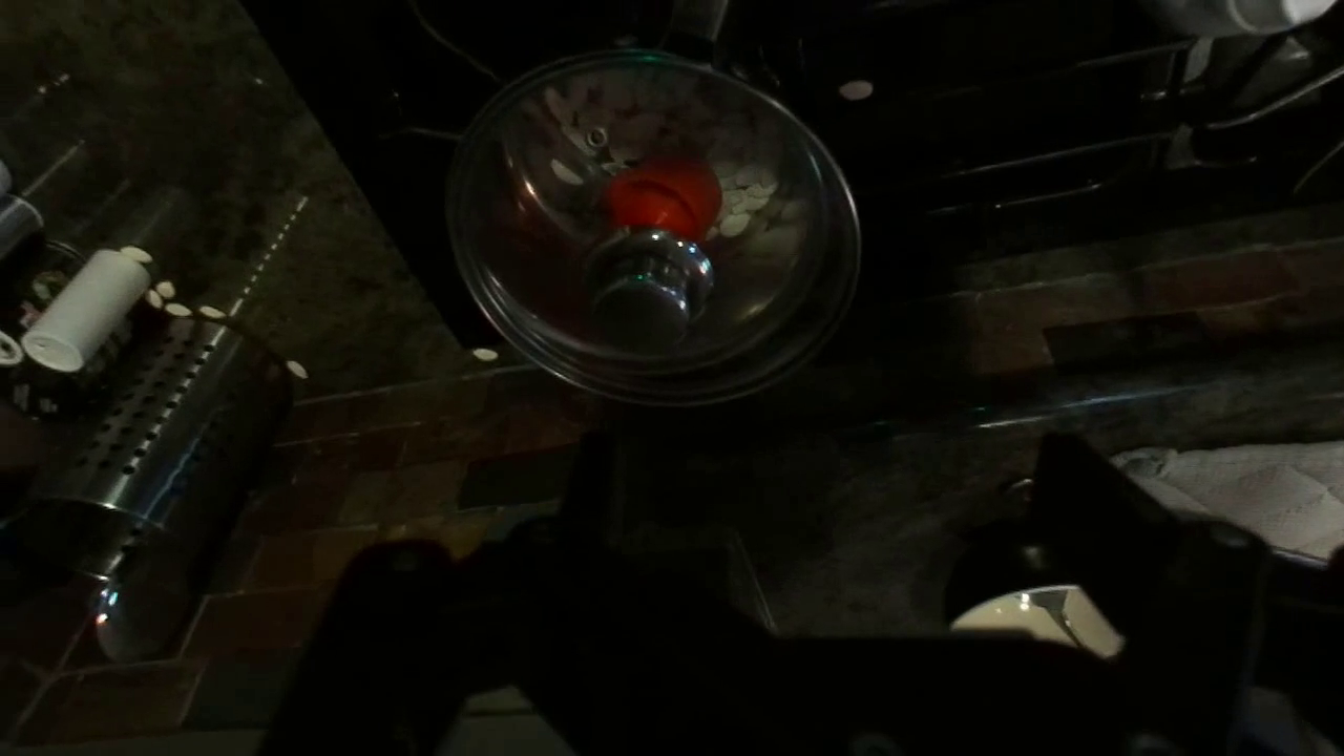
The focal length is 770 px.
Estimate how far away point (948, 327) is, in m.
0.568
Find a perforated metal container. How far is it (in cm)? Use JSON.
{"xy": [138, 491], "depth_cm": 54.0}
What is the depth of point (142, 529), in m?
0.547
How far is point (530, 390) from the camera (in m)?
0.643
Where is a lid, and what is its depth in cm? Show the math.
Pixel: (600, 274)
Endpoints: (453, 163), (849, 294)
Span in pixels = √((849 − 453)² + (294 − 163)²) = 417 px
Real span ≈ 19.1 cm
Depth = focal length × real span / span in pixels = 770 × 19.1 / 417 = 35.3 cm
